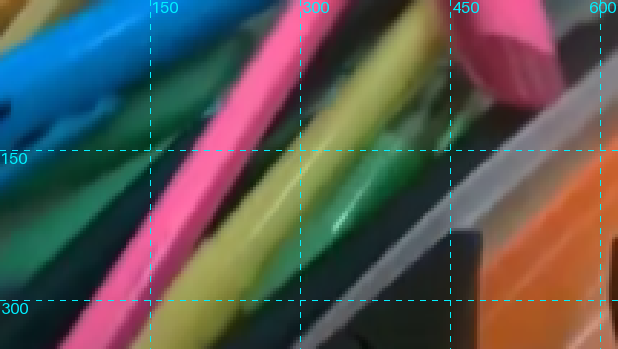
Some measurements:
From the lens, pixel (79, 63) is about 15 centimeters away.
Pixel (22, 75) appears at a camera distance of 15 centimeters.
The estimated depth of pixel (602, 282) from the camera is 14 centimeters.
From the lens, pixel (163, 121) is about 15 centimeters away.
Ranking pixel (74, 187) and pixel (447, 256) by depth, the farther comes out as pixel (74, 187).
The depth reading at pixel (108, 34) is 15 centimeters.
